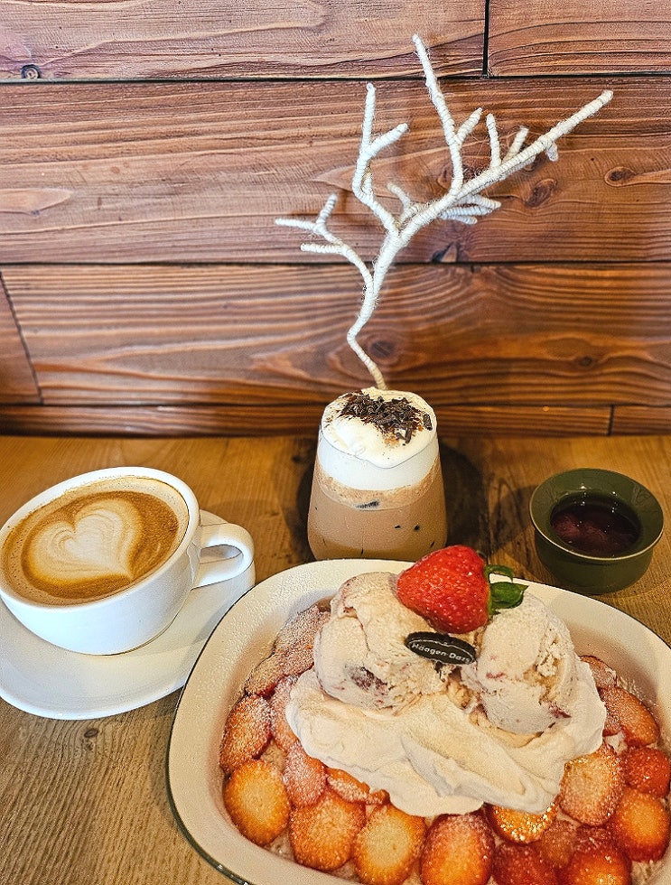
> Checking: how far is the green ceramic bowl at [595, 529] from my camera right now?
Around 58.1 centimetres.
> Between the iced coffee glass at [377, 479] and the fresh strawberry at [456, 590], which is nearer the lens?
the fresh strawberry
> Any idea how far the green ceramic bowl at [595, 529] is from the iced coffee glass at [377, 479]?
They're about 13.3 centimetres apart.
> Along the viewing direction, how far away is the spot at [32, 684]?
It's roughly 52.4 centimetres from the lens.
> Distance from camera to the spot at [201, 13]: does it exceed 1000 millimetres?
no
